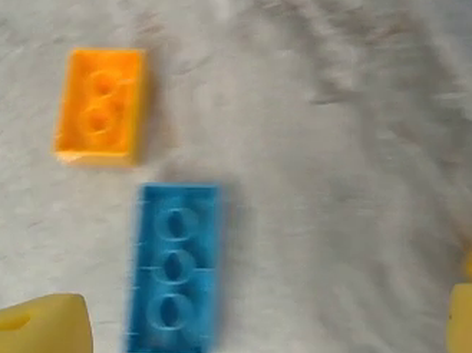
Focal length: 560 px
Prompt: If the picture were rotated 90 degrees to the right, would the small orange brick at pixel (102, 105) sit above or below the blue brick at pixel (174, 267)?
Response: above

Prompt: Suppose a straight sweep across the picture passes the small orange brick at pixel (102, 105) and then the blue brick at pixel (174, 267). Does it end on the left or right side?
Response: right

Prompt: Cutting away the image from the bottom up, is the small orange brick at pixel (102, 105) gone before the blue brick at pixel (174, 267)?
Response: no

